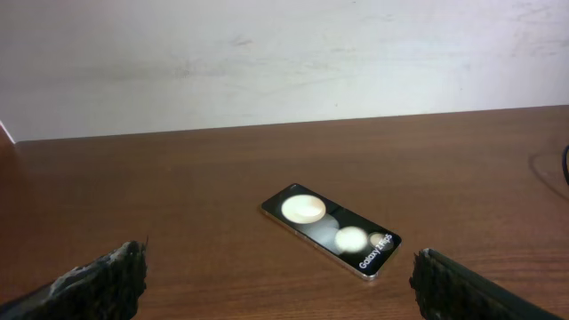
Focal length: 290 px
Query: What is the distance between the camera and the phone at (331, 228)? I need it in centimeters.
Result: Around 33.6 cm.
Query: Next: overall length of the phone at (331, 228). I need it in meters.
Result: Probably 0.166 m.
